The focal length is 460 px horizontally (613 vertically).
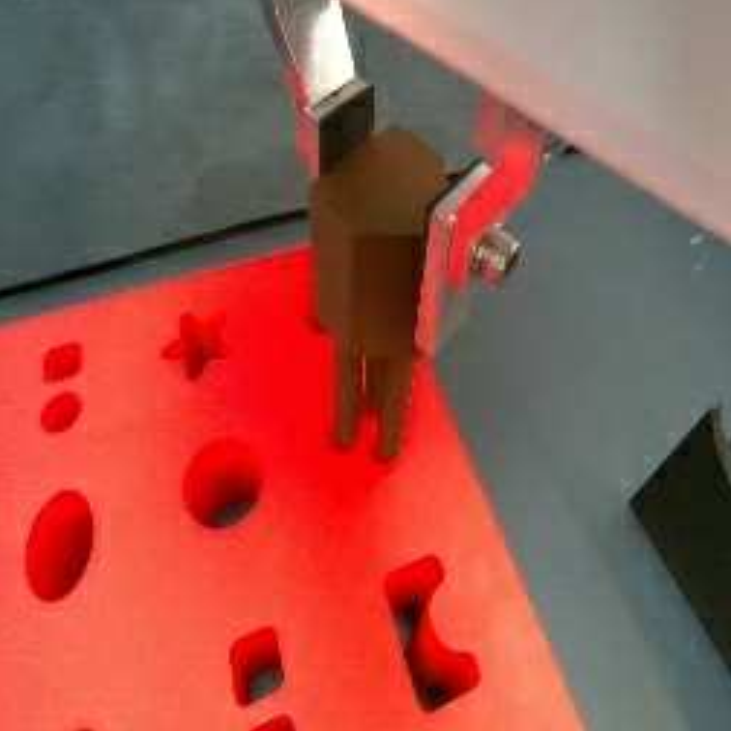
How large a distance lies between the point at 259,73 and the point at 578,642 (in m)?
0.353

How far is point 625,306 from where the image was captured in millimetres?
351

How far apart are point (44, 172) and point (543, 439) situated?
36.4cm

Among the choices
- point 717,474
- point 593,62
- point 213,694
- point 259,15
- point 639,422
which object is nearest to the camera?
point 593,62

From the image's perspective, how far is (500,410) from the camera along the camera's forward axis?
29.6 cm

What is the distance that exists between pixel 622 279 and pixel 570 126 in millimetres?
346

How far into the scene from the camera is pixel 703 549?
0.229m

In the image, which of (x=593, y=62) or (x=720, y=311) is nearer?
(x=593, y=62)

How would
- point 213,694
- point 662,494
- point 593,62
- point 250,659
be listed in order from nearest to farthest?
point 593,62 < point 213,694 < point 250,659 < point 662,494

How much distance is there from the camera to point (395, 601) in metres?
0.206

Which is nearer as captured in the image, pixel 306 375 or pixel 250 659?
pixel 250 659

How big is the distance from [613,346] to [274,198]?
27.0 centimetres

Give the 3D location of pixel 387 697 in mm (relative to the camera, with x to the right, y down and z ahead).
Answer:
(8, 93, 169)

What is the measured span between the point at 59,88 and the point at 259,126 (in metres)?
0.137

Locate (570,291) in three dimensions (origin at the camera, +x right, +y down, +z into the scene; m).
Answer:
(0.159, -0.043, 0.354)

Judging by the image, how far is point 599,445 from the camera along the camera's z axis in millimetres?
288

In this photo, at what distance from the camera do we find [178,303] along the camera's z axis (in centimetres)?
25.4

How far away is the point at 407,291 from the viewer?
0.433ft

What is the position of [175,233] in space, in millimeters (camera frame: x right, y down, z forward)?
(-145, -75, 342)

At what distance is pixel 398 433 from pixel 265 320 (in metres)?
0.102

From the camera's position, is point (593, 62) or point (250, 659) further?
point (250, 659)

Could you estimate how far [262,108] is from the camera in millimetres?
350

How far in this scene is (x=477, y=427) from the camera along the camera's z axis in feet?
0.944
